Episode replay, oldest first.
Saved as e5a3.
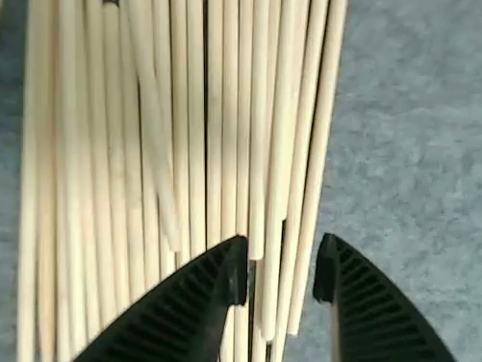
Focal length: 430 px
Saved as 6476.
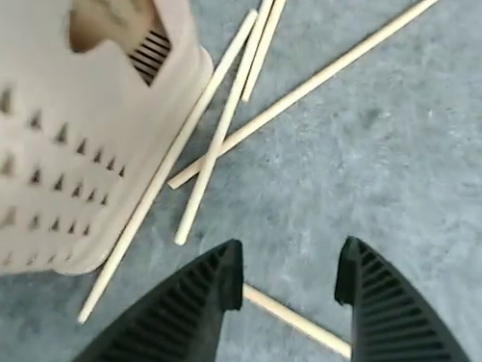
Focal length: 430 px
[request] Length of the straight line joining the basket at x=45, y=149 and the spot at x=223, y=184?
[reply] 10.9 cm.
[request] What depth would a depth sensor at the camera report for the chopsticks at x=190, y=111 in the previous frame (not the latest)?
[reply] 15.9 cm.
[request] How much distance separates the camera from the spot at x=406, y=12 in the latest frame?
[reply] 24.6 cm.
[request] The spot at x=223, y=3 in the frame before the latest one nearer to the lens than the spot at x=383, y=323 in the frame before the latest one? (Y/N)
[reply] N.
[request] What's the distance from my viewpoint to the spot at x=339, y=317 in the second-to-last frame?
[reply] 9.4 cm.
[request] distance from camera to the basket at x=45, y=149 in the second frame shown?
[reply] 14.0 cm.
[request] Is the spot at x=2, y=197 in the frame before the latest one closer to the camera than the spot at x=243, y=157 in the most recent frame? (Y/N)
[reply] Y.
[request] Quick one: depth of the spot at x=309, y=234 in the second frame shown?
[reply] 22.6 cm.
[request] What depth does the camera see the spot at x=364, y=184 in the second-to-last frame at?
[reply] 17.3 cm.
